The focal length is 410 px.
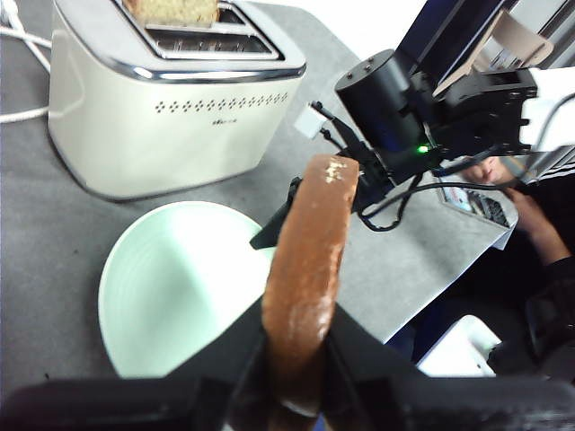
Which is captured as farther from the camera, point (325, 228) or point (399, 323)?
point (399, 323)

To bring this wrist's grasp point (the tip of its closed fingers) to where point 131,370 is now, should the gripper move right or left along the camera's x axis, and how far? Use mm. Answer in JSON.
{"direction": "left", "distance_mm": 128}

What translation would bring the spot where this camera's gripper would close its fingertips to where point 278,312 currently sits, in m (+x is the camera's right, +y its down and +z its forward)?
(-0.004, -0.005, -0.042)

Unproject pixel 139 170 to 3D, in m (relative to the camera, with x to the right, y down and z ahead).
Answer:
(-0.159, -0.047, 0.421)

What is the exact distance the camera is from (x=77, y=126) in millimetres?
395

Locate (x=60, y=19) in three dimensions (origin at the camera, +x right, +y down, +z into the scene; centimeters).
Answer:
(-20.2, -17.0, 35.3)

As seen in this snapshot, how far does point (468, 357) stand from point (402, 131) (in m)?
0.361

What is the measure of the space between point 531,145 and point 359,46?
4.015 ft

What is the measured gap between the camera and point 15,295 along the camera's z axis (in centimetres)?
35.4

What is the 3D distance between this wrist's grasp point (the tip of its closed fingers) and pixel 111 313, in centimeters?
26.6

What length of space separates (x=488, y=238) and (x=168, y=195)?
582mm

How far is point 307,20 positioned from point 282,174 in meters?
0.624

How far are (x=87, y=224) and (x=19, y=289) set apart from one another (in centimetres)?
9.1

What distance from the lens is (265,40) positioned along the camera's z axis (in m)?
0.464

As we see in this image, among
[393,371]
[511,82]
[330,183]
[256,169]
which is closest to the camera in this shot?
[393,371]

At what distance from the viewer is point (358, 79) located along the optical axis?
32.9cm

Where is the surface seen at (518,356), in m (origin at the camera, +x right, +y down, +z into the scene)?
(0.309, 0.193, 0.564)

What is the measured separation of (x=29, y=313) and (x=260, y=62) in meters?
0.317

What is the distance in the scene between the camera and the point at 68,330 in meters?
0.355

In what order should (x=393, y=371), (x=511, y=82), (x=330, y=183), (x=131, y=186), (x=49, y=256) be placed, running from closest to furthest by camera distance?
(x=393, y=371) < (x=330, y=183) < (x=511, y=82) < (x=49, y=256) < (x=131, y=186)

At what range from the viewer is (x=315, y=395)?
0.096 m

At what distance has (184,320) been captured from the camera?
14.92 inches

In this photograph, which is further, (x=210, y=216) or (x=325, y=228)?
(x=210, y=216)

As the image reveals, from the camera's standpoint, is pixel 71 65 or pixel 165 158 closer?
pixel 71 65

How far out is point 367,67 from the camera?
1.101 feet

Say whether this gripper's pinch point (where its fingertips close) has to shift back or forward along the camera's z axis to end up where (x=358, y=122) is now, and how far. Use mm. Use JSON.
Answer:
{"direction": "forward", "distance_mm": 227}

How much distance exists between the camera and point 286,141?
2.209ft
